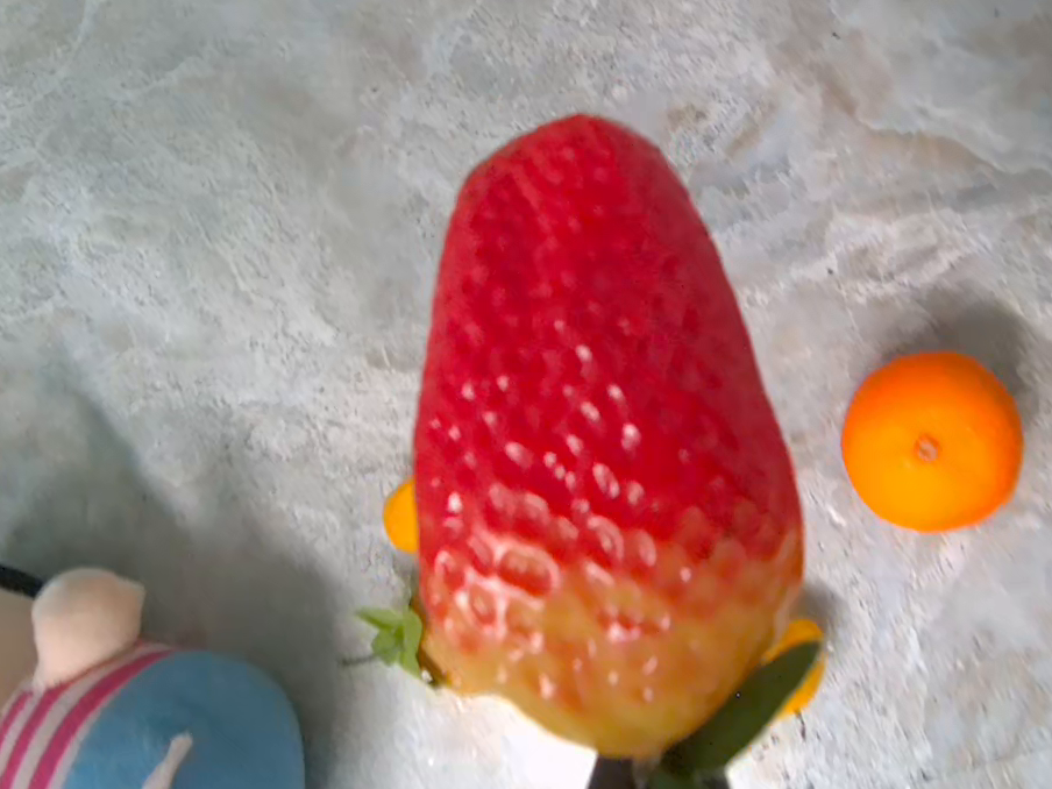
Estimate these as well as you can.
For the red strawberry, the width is 4 cm.
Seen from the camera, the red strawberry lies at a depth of 7 cm.
